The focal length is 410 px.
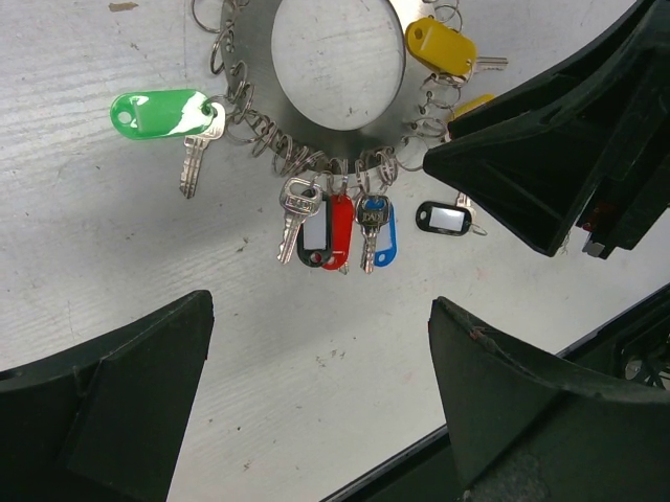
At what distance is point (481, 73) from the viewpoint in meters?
0.28

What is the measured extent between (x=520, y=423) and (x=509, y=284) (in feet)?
0.98

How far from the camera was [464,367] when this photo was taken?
0.352 ft

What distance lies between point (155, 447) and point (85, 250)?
14.1 cm

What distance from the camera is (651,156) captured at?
14.1 centimetres

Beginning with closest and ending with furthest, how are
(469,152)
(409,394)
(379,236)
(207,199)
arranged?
(469,152), (207,199), (379,236), (409,394)

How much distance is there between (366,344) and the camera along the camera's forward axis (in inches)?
11.75

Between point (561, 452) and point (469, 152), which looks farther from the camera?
point (469, 152)

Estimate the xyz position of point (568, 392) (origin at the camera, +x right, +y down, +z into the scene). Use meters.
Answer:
(0.038, 0.022, 0.066)

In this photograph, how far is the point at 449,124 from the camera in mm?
227

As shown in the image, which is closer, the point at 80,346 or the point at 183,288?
the point at 80,346

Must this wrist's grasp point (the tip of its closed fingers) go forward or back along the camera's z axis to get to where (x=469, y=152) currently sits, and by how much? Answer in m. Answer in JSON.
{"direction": "forward", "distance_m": 0.035}

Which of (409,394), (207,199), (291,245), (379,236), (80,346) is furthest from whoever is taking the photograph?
(409,394)

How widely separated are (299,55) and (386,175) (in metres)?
0.09

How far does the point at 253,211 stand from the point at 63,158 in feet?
0.32

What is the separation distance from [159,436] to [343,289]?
0.598 ft

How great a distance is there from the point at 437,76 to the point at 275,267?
0.532 ft

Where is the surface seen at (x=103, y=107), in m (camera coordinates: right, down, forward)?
(-0.111, -0.072, 0.196)

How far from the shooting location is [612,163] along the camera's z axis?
14.6 cm

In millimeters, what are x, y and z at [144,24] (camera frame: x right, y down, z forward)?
(-90, -111, 196)

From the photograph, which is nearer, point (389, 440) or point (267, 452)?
point (267, 452)

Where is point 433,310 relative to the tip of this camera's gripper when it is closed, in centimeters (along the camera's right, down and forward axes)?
(4.0, 0.2, -0.7)

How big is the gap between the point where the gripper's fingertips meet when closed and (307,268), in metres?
0.12

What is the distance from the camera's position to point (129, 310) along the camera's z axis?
0.22 metres

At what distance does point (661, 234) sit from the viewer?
17.11 inches

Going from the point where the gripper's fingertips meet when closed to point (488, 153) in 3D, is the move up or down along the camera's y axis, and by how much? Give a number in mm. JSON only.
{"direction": "up", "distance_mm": 62}

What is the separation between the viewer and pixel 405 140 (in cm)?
27.1
